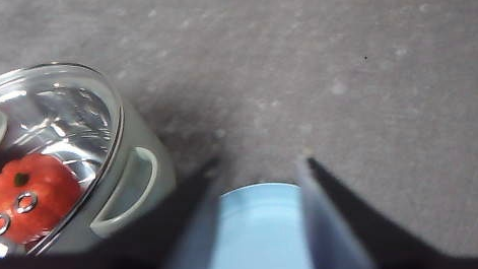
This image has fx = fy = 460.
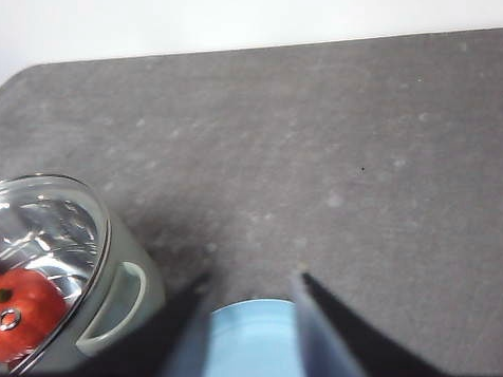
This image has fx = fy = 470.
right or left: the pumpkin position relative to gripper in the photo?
left
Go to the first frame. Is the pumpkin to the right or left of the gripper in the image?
left
